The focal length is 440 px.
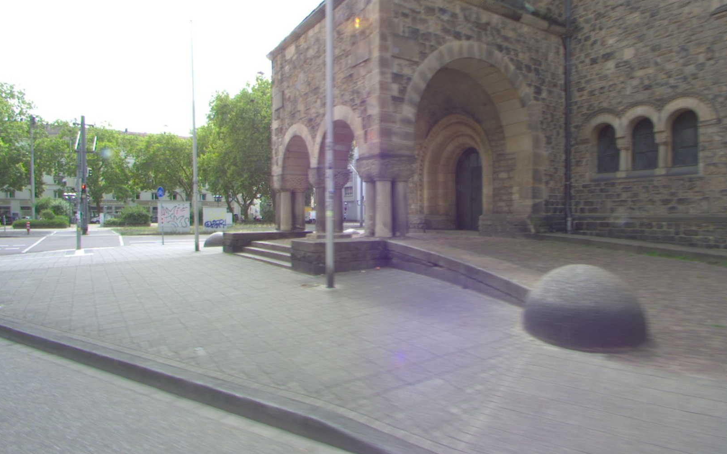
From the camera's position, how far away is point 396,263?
9.67m

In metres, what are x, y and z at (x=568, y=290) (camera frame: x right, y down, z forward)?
(2.16, 0.64, 4.58)

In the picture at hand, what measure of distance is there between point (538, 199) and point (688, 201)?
366 centimetres

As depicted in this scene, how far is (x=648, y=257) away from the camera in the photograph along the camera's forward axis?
9.71 meters

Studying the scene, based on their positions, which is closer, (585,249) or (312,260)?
(312,260)

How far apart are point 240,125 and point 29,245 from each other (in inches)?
1448

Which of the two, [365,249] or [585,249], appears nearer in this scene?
[365,249]

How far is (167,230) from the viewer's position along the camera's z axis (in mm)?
31126

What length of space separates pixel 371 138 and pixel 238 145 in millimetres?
52271

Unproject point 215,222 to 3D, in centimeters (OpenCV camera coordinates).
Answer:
(-1073, -30, 3251)

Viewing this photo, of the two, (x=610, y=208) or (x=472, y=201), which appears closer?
(x=610, y=208)

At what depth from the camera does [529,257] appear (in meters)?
9.41

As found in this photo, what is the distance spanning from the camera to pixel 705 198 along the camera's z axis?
1054 centimetres

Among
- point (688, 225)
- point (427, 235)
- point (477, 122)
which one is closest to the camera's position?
point (688, 225)

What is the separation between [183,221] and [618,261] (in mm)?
28753

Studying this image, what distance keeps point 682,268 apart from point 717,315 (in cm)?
369

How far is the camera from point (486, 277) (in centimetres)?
683

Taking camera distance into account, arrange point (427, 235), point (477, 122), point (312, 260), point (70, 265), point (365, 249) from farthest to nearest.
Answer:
point (427, 235)
point (477, 122)
point (70, 265)
point (365, 249)
point (312, 260)

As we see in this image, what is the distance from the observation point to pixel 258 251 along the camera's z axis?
13131 mm

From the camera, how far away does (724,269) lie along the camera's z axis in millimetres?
8232

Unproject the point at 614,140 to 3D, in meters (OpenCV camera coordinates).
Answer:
(7.47, -2.50, 12.83)

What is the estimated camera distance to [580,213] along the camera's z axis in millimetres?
13365

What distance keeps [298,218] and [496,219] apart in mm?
6705
